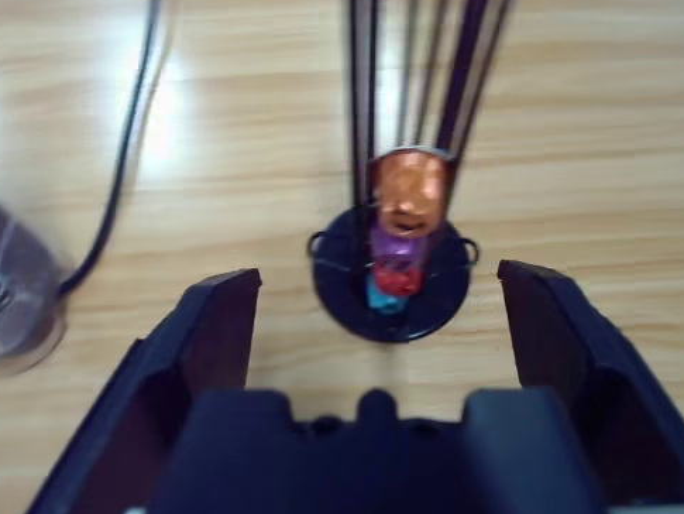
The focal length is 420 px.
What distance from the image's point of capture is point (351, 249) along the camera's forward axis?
0.949 ft

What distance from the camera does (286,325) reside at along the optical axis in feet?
0.924

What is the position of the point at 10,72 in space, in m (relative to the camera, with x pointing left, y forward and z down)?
(0.296, 0.405, -0.164)

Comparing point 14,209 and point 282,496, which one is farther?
point 14,209

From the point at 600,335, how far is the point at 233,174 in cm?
30.8

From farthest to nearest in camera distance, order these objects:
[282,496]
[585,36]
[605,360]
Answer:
[585,36] > [605,360] > [282,496]

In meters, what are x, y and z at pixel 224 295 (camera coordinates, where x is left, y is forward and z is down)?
(0.029, 0.106, 0.010)

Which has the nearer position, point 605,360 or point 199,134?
point 605,360

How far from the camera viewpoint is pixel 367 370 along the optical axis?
0.264 metres

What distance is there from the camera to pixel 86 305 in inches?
11.63

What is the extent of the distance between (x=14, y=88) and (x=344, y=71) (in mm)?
289

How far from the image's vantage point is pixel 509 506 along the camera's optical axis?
0.141 feet

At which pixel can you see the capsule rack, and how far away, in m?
(392, 266), 0.200 m

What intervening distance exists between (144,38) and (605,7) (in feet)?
1.484

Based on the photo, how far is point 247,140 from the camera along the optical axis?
0.359 metres

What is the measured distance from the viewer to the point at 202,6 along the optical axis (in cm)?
44.0

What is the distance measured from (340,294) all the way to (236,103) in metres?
0.204

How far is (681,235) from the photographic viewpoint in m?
0.301
